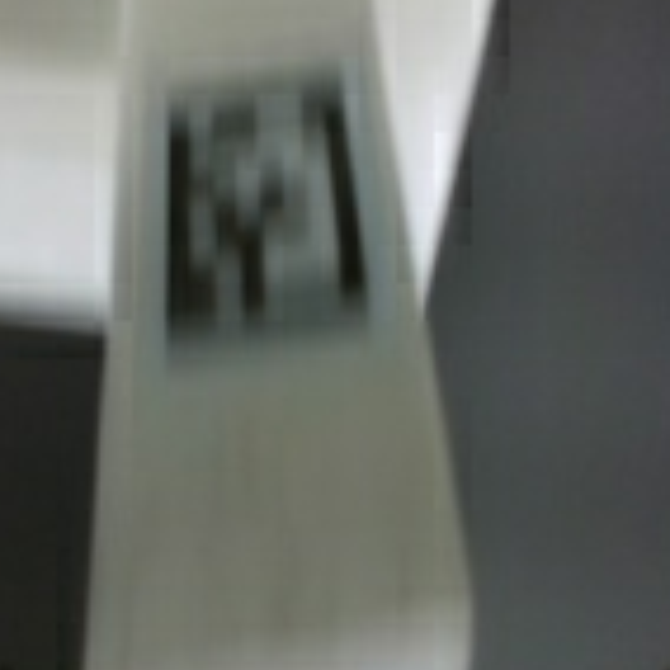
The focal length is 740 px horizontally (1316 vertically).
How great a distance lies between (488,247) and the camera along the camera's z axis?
0.19 metres

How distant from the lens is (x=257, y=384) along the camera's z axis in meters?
0.07

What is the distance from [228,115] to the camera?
8.5cm

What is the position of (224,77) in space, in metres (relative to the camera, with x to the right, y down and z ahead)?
(-0.013, -0.017, 0.087)

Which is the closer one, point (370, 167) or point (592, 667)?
point (370, 167)

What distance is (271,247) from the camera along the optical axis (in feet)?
0.25

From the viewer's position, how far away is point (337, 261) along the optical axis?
0.251ft

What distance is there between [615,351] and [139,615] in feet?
0.57

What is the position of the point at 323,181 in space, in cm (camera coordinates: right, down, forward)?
(-0.1, -0.9, 8.1)

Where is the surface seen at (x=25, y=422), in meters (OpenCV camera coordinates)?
(-0.081, 0.013, 0.191)

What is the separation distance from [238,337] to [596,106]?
0.13 meters

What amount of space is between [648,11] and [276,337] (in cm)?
12.4

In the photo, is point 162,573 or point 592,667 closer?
point 162,573

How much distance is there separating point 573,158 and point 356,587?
0.434 ft

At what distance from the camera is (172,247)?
7.6cm

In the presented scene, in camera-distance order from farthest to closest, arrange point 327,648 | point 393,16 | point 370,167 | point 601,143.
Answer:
point 601,143 → point 393,16 → point 370,167 → point 327,648

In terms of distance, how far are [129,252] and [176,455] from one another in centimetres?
1.6

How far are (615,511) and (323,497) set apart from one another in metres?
0.19

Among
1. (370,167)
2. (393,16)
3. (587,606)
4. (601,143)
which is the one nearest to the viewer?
(370,167)

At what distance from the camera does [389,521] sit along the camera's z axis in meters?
0.07

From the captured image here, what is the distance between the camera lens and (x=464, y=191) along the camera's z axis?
0.18 meters

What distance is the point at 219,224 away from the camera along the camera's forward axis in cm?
7.8

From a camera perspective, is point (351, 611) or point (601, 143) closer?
point (351, 611)
